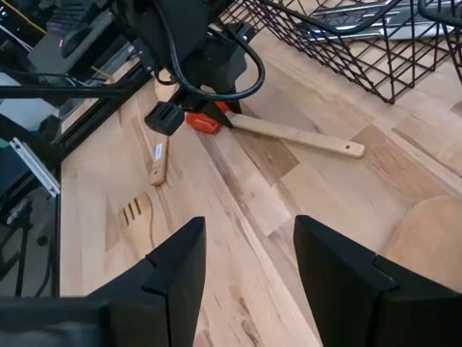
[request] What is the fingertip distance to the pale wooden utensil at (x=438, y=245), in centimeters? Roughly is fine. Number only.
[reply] 21
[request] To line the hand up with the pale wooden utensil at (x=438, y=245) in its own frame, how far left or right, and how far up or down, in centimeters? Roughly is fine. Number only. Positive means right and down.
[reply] 16, 8
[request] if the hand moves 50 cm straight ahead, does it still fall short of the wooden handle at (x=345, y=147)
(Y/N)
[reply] N
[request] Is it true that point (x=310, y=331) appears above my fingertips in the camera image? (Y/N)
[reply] N
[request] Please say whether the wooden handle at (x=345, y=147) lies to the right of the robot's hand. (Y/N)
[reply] Y
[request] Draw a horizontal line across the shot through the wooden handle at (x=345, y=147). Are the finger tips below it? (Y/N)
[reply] Y
